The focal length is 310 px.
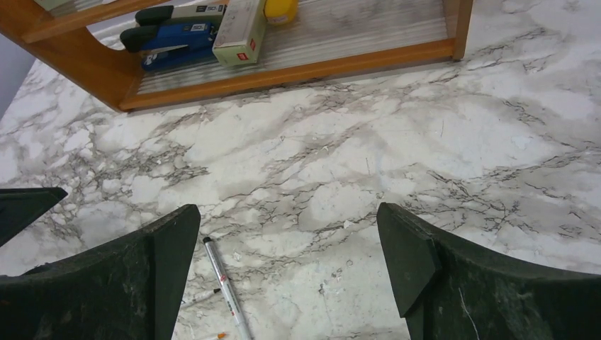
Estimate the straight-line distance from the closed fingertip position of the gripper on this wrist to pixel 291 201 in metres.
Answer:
0.184

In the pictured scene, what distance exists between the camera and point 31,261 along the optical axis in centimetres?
42.7

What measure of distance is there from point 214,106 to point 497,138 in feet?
1.134

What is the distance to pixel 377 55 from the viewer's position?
34.6 cm

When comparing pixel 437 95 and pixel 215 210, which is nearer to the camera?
pixel 437 95

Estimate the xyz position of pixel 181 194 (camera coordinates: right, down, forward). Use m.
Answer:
(-0.152, 0.028, 0.386)

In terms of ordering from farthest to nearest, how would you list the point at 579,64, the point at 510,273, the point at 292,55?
the point at 292,55 → the point at 579,64 → the point at 510,273

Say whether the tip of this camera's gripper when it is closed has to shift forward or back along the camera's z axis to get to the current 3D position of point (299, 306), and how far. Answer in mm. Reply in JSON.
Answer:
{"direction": "forward", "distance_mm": 136}

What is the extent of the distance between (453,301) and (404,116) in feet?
0.907

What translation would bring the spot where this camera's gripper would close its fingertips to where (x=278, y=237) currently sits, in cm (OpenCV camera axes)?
(-1.9, 5.0, 17.1)

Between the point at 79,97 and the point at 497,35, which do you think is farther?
the point at 79,97

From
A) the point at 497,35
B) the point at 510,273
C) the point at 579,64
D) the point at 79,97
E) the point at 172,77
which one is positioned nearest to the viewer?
the point at 510,273

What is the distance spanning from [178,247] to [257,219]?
215mm

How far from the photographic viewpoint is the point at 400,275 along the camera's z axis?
11.9 cm

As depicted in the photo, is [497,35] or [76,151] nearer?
[497,35]

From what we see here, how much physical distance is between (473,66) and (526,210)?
0.161 meters

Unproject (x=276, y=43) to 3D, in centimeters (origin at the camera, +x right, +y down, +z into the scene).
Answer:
(-3.6, -18.0, 43.0)

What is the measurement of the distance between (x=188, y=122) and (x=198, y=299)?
24.2 centimetres

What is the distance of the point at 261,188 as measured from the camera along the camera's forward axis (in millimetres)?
351

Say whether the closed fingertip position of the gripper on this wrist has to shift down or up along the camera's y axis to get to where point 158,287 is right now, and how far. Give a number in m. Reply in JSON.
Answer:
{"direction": "down", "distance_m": 0.021}

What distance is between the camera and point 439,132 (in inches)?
12.16

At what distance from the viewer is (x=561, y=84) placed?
289mm

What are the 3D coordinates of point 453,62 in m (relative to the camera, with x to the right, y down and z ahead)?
(0.166, -0.120, 0.335)

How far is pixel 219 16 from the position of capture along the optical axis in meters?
0.439

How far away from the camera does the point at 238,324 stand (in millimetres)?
293

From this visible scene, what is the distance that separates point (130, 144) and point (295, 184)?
0.937 feet

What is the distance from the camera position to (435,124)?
12.35 inches
